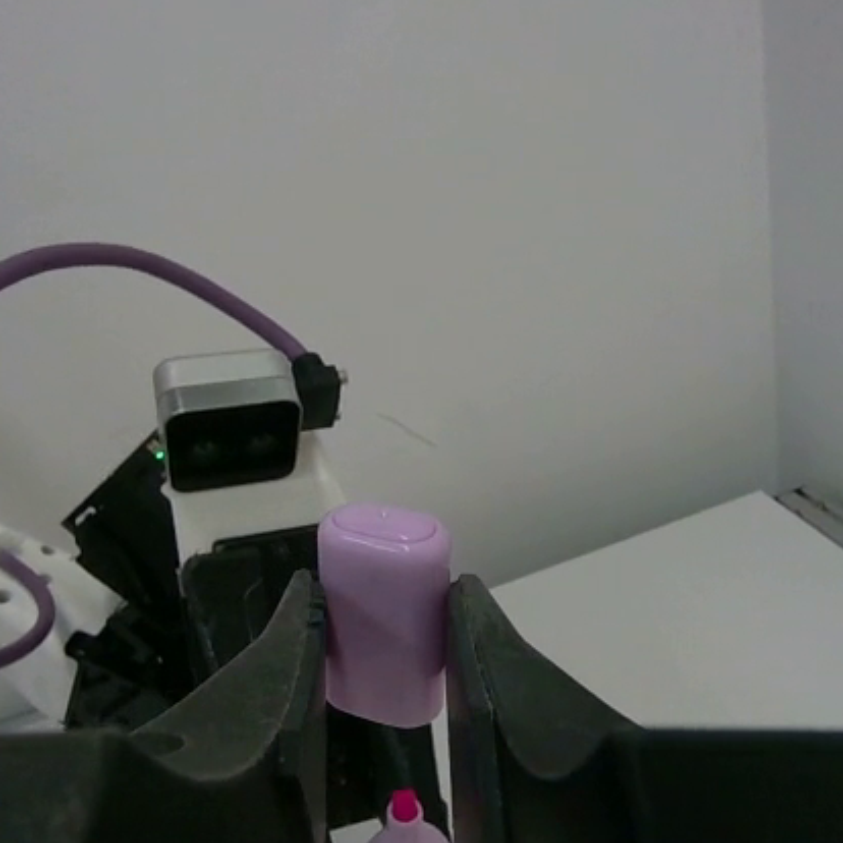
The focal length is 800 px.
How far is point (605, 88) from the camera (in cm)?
76.4
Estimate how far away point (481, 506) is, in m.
0.93
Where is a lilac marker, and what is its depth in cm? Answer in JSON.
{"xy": [385, 556], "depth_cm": 13.2}
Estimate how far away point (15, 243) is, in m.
0.71
